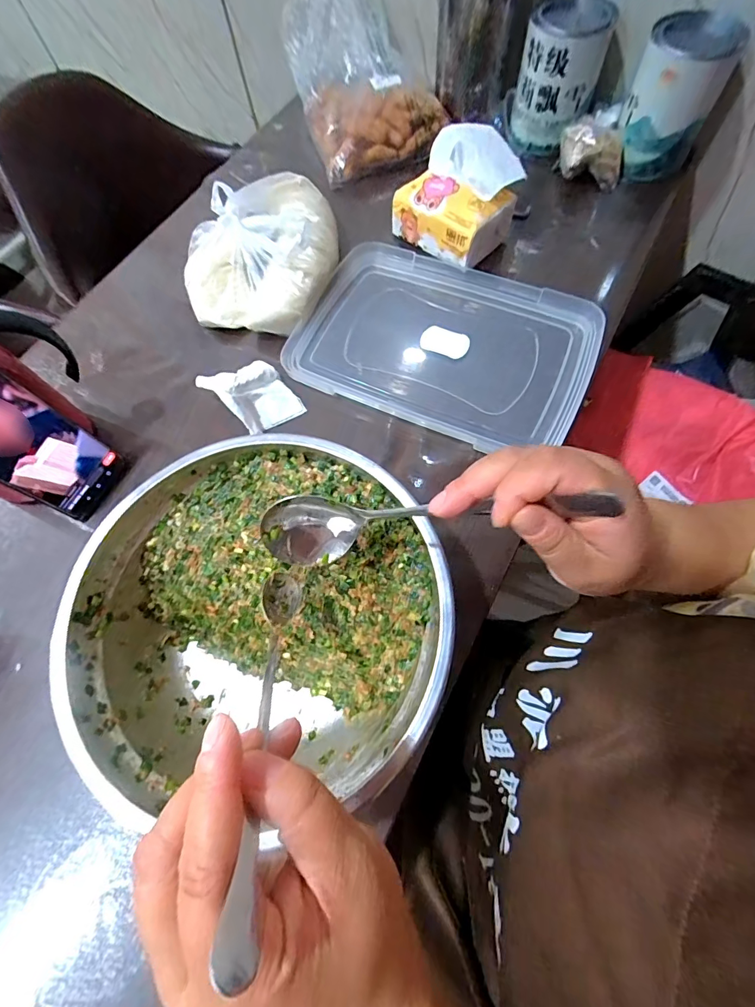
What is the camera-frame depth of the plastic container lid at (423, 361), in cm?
46.7
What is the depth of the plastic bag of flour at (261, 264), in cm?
49.6
